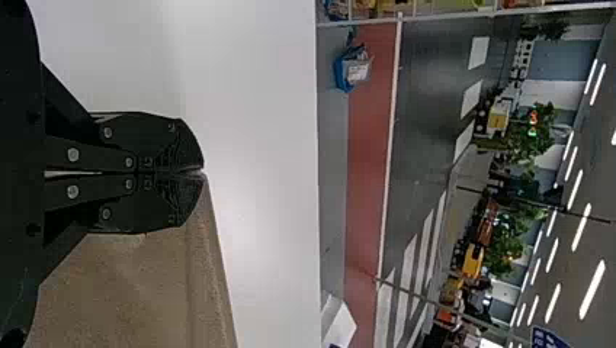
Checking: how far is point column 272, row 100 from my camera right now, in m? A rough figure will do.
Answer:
0.4
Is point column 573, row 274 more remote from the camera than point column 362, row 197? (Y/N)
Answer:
Y
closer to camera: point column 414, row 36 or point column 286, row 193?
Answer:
point column 286, row 193
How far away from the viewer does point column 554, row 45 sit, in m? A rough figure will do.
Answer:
12.0
